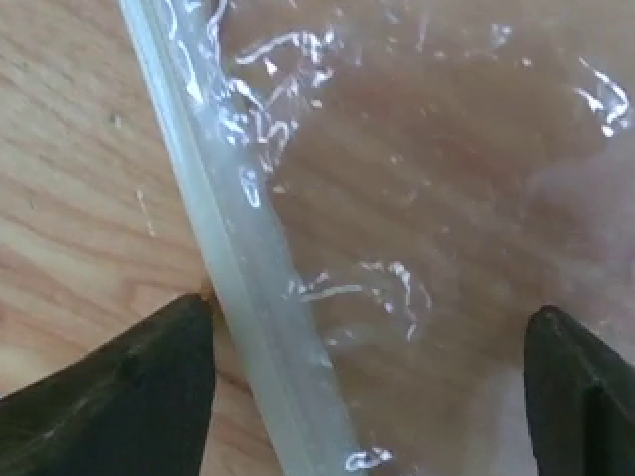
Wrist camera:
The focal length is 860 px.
Depth estimate for the spot at pixel <256, 314>, please. Answer in mm. Leave out the unit.
=> 154
What distance is the spot at pixel <27, 356> from the camera at? Answer in mm. Leave out the unit.
=> 160
Does the gap between the lens and the spot at pixel <252, 133> exceed 60mm? (Y/N)
=> Y
If I'm looking through this camera, how far away is the spot at pixel <296, 400>? Answer in mm. Leave out the unit.
=> 158
What's the distance from my viewpoint to the spot at pixel <11, 199>? Answer in mm. Leave out the unit.
=> 152
Work out how far the spot at pixel <167, 63> is from the camera's viewpoint. Answer in mm. Leave out the unit.
=> 143
